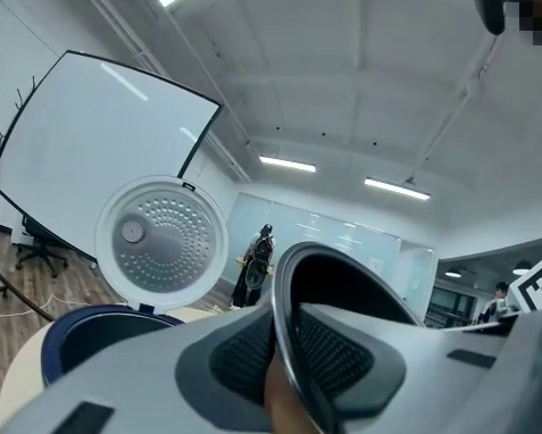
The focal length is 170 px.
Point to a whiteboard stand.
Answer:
[90,167]

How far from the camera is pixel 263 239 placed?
2.85 meters

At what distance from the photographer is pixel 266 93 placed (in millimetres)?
2868

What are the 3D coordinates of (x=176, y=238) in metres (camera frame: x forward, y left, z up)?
(0.331, 0.195, -0.043)

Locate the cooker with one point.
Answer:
[90,330]

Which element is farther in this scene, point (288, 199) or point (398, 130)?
point (288, 199)

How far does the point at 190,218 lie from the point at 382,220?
168.28 inches

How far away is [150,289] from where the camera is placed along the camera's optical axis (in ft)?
0.96

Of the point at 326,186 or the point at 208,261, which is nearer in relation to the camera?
the point at 208,261

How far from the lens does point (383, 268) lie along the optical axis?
3239 millimetres

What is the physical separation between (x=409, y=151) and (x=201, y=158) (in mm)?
4376

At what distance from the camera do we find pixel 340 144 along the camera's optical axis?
327.3cm

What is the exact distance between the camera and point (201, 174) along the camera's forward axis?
372.9 cm

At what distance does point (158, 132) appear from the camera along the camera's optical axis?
2.108ft

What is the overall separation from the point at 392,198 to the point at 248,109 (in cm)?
400.3

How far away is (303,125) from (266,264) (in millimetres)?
2897

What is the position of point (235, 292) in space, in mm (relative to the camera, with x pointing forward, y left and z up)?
(3022, 669, -1409)

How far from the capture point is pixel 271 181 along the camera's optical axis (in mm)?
4724

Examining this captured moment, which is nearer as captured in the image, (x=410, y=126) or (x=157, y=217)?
(x=157, y=217)
